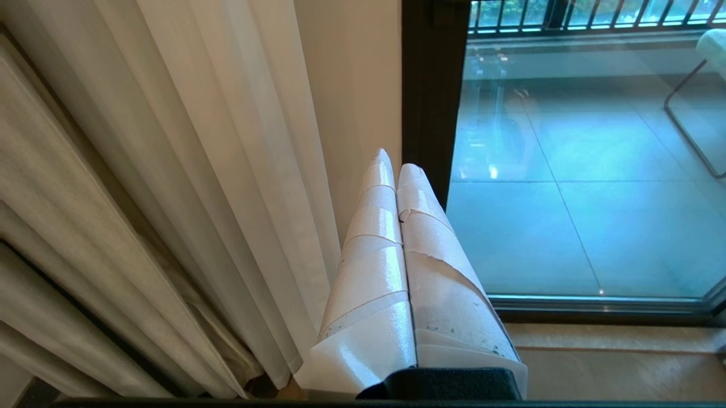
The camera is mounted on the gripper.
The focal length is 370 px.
**Question:** Give me the depth of the spot at column 169, row 380. I need it in centimeters. Round it.
**Answer:** 74

